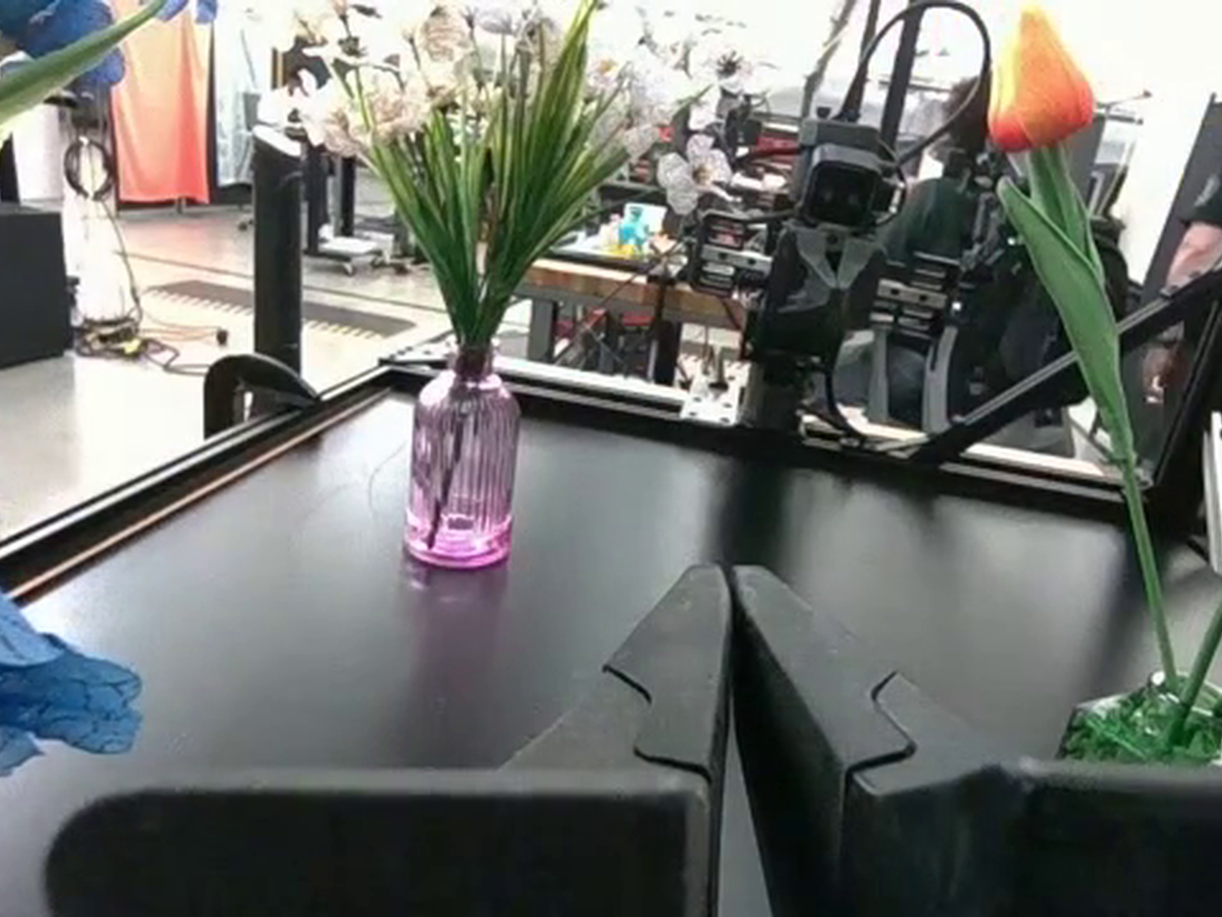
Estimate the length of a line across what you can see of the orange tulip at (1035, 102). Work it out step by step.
Real span ≈ 3.4 cm
Opposite edges: (1003, 49), (1058, 140)
Span in the image = √((1058 - 1003)² + (140 - 49)²) = 106 px
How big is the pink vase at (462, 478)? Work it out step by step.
Real span ≈ 12.7 cm
Opposite edges: (456, 567), (471, 349)
Span in the image = √((471 - 456)² + (567 - 349)²) = 219 px
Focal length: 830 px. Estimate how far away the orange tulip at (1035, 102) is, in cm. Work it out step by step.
Depth = focal length × real span / span in the image = 830 × 3.4 / 106 = 26.6 cm
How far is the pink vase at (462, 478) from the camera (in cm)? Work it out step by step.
Depth = focal length × real span / span in the image = 830 × 12.7 / 219 = 48.1 cm
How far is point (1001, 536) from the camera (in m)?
0.645
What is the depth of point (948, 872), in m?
0.044
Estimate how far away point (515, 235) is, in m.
0.421
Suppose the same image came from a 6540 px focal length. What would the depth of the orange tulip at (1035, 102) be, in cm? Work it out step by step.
Depth = focal length × real span / span in the image = 6540 × 3.4 / 106 = 209.8 cm
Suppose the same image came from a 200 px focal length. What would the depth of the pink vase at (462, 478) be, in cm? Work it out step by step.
Depth = focal length × real span / span in the image = 200 × 12.7 / 219 = 11.6 cm
